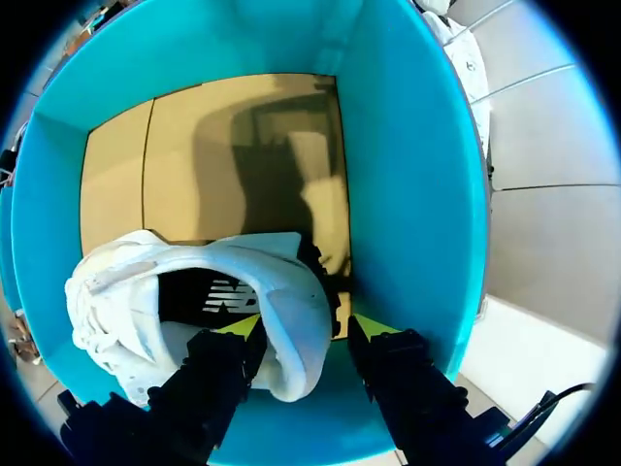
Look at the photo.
### Tell me the distance between the camera and the grey-and-tan shoe at column 281, row 282. [centimeters] Tell me briefly.
9.1 centimeters from the camera.

### So how far away from us is point column 214, row 153 in this picture (centimeters)? Tell me briefly.
It's roughly 16.6 centimeters from the lens.

### So how far is the grey-and-tan shoe at column 281, row 282 from point column 254, row 138 (centimeters)? Tell me briefly.
Around 14.2 centimeters.

### Tell me the distance from the viewpoint to point column 266, row 308. [centimeters] Tell me briefly.
Approximately 7.3 centimeters.

### In three-dimensional space, how far apart are point column 267, row 315 and point column 408, row 207 (centimeters)? Tell me briefly.
Just about 8.2 centimeters.

